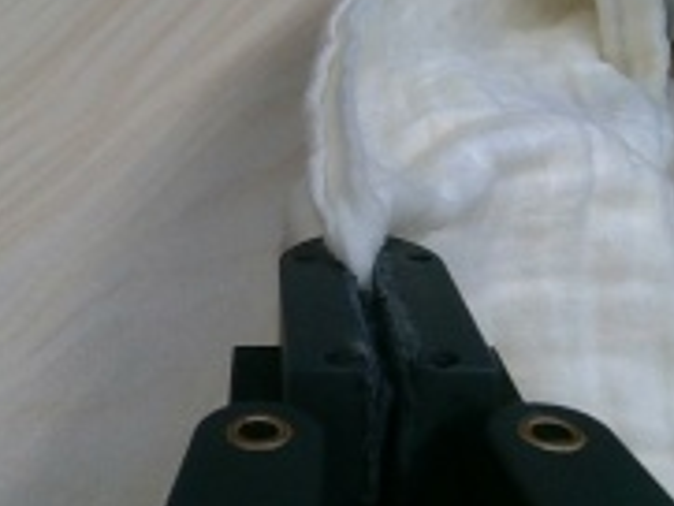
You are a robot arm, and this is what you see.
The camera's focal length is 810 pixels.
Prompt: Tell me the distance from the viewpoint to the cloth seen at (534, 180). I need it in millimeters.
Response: 161 millimeters from the camera.

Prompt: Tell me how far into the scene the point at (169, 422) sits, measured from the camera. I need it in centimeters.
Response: It's about 16.0 centimeters away.

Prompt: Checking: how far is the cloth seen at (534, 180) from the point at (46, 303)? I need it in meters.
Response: Approximately 0.104 meters.

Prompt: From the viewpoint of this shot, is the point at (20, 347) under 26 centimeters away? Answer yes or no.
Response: yes

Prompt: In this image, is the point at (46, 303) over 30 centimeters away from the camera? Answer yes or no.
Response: no

